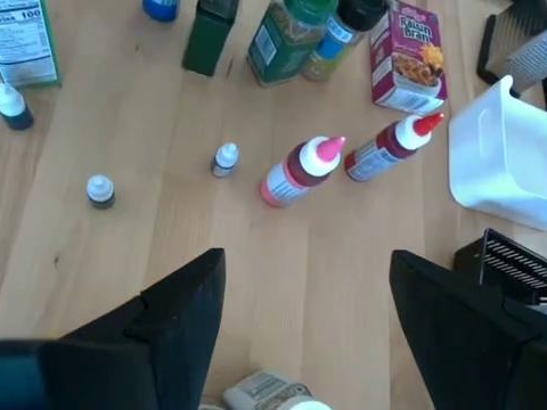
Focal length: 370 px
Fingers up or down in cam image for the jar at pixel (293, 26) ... up
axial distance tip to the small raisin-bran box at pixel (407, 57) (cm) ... 34.8
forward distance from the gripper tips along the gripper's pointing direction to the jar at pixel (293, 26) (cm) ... 24.1
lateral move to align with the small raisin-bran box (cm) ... right: 13.3
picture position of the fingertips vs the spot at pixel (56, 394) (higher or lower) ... higher
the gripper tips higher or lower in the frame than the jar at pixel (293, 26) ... lower
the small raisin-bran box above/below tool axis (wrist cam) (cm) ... up: 6.3
